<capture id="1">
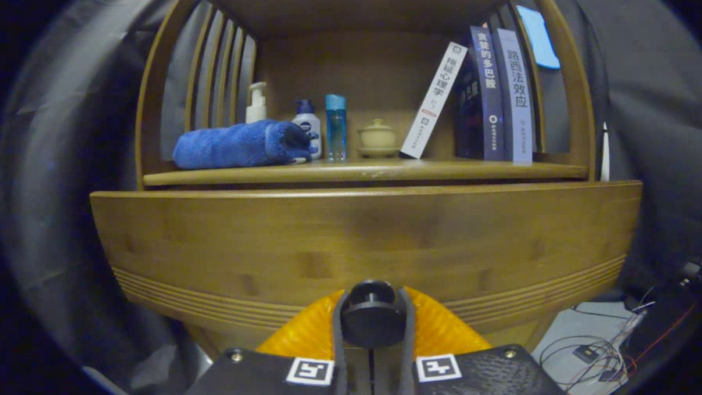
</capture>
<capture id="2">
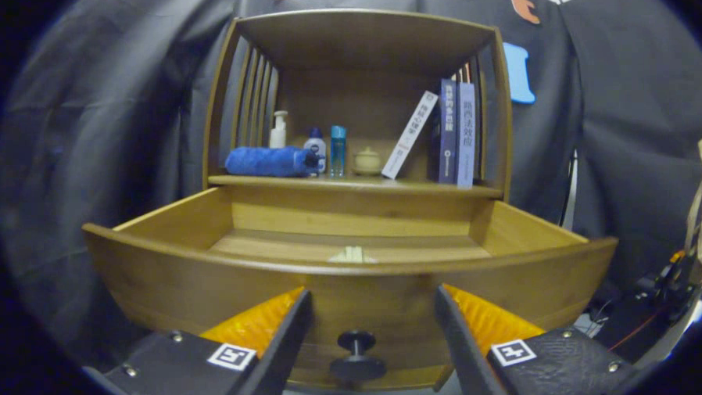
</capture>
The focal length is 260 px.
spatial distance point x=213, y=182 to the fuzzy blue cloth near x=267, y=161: 0.112 metres
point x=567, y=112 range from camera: 0.744 metres
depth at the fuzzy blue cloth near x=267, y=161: 0.458 metres
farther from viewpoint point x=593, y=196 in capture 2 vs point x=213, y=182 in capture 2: point x=593, y=196 in capture 2
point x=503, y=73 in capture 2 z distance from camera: 0.363 metres
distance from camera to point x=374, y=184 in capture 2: 0.408 metres
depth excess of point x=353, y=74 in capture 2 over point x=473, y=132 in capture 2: 0.238 metres
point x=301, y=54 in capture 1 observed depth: 0.526 metres
